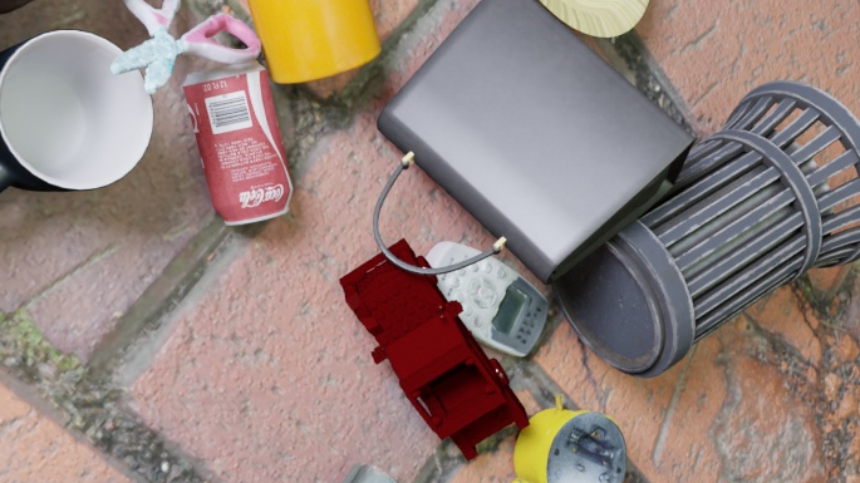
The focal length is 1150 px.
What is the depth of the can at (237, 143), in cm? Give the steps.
Edges: (219, 65), (254, 223)
True span across the view ≈ 10.4 cm
Span in pixels = √((254 − 219)² + (223 − 65)²) = 162 px
Distance from the camera = focal length × true span / span in pixels = 1150 × 10.4 / 162 = 73.8 cm
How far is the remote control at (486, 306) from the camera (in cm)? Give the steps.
Edges: (433, 246), (539, 344)
True span across the view ≈ 10.9 cm
Span in pixels = √((539 − 433)² + (344 − 246)²) = 144 px
Distance from the camera = focal length × true span / span in pixels = 1150 × 10.9 / 144 = 87.0 cm
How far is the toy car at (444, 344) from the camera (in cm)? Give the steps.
Edges: (366, 260), (489, 437)
True span across the view ≈ 15.4 cm
Span in pixels = √((489 − 366)² + (437 − 260)²) = 216 px
Distance from the camera = focal length × true span / span in pixels = 1150 × 15.4 / 216 = 82.0 cm
